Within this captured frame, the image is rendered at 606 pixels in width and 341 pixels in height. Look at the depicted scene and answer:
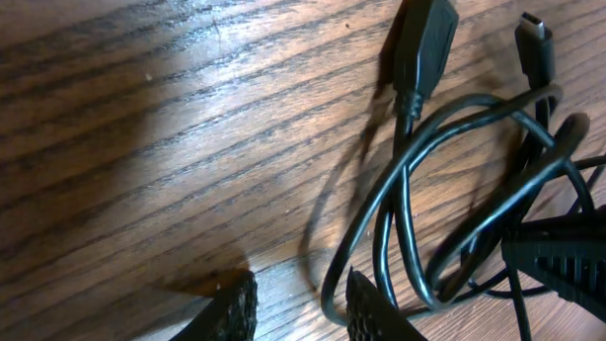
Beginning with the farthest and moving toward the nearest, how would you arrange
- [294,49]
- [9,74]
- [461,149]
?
[461,149]
[294,49]
[9,74]

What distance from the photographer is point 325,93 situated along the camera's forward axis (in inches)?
3.57

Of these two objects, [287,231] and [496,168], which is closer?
[287,231]

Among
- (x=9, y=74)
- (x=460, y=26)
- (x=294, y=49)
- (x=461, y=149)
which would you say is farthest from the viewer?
(x=461, y=149)

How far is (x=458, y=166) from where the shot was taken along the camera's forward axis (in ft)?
0.432

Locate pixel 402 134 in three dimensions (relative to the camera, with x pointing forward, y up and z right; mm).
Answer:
(101, 11, 31)

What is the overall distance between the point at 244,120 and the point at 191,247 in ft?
0.119

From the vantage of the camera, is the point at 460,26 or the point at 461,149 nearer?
the point at 460,26

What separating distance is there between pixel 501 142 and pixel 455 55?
5.5 centimetres

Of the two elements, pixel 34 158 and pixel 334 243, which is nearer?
pixel 34 158

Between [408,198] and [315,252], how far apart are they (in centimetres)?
3.5

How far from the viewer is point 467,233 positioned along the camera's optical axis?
140 mm

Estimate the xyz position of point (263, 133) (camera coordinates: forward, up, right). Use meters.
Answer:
(0.085, 0.010, -0.011)

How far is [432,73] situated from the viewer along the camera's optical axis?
95 mm

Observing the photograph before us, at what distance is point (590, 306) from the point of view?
13.4 cm

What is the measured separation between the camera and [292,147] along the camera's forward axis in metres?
0.090

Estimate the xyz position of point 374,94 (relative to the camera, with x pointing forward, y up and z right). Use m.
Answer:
(0.099, 0.023, 0.022)

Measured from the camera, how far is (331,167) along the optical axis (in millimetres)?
99

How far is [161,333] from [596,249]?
0.160 meters

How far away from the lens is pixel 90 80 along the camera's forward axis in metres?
0.064

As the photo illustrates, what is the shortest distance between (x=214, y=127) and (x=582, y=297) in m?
0.165

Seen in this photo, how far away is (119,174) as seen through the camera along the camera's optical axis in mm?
71
